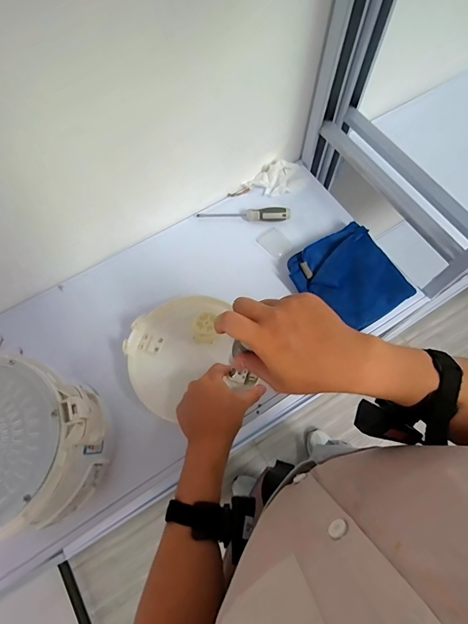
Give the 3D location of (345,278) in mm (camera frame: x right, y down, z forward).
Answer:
(202, -61, 642)

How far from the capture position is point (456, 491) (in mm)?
245

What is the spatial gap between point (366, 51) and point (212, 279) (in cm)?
48.2

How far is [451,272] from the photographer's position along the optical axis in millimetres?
600

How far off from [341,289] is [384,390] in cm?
34.6

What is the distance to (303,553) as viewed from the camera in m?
0.272

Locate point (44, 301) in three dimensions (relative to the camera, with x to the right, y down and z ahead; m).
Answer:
(-0.357, -0.020, 0.664)

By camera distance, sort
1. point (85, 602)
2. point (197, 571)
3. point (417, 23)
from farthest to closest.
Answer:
point (85, 602) → point (417, 23) → point (197, 571)

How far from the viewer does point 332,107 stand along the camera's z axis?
26.69 inches

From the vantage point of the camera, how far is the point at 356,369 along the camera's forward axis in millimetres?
311

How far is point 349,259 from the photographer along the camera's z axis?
650 mm

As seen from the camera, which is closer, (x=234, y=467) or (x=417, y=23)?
(x=417, y=23)

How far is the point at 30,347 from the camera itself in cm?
63.6

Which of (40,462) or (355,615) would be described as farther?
(40,462)

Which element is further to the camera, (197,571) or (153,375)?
(153,375)

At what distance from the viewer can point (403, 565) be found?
215 mm

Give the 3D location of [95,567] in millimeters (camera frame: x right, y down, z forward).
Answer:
(-531, 979, 1347)

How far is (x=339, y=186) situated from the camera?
100.5cm

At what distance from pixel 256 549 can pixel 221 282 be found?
0.514m

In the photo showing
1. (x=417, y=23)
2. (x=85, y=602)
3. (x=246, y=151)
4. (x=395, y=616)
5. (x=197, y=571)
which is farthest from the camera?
(x=85, y=602)

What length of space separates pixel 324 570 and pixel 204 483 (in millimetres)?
201

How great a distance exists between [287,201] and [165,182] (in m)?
0.260

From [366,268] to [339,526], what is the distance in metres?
0.480
